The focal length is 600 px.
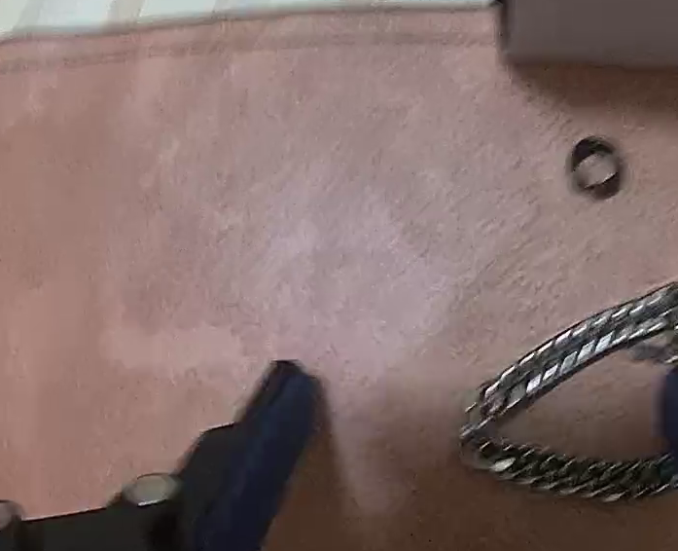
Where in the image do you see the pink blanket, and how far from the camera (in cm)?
(188, 232), 14.6 cm

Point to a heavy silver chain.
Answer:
(615, 387)

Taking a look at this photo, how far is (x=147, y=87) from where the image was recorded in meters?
0.159

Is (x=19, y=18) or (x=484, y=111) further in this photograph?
(x=19, y=18)

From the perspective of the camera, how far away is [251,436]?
0.094 m

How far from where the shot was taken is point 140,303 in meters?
0.145

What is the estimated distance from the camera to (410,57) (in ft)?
0.465

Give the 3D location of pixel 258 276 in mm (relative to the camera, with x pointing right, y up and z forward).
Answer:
(-19, -1, 139)

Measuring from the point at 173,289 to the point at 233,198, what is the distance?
0.088 feet

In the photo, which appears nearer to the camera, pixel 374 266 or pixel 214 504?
pixel 214 504

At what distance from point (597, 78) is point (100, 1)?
15.7 centimetres

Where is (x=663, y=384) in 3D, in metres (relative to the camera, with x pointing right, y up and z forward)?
(0.064, -0.024, 0.107)

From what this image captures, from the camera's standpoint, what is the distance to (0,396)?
0.496 feet

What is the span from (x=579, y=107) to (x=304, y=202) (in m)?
0.069

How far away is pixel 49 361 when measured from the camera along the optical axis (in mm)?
149

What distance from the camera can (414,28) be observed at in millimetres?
143

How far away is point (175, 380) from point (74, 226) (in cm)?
5.3

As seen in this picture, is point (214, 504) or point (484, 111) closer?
point (214, 504)

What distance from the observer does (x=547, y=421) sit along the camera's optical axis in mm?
118
